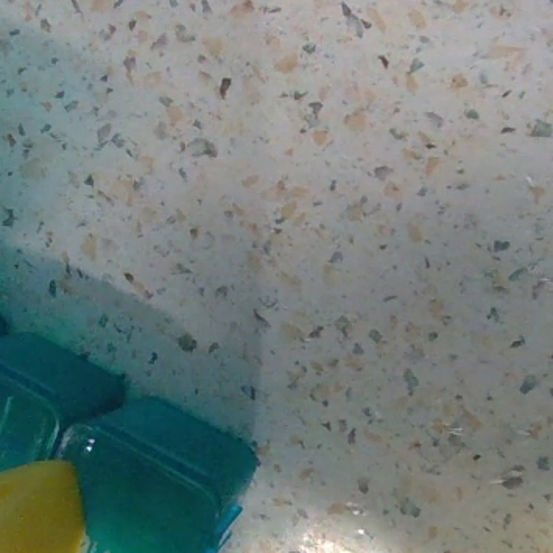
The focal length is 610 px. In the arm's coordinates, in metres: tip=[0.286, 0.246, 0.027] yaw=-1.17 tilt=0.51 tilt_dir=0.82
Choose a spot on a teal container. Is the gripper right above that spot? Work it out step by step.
Teal container: pixel (162, 477)
Where the gripper would land: (338, 457)
Offset right in the picture: about -0.024 m
Offset up in the picture: about 0.002 m
Picture right, in the arm's axes = (cos(yaw), sin(yaw)) = (cos(-1.17), sin(-1.17)) = (0.390, -0.921)
Picture up, in the arm's axes = (-sin(yaw), cos(yaw)) = (0.921, 0.390)
Move = offset right * picture right + offset up * picture up = -0.024 * (0.390, -0.921) + 0.002 * (0.921, 0.390) = (-0.008, 0.023) m
New position = tip + move = (0.286, 0.246) + (-0.008, 0.023) = (0.278, 0.269) m
Length of the move = sqrt((-0.008)^2 + 0.023^2) = 0.024 m
Lined up (within 0.02 m)? 0.024 >= 0.02, so no
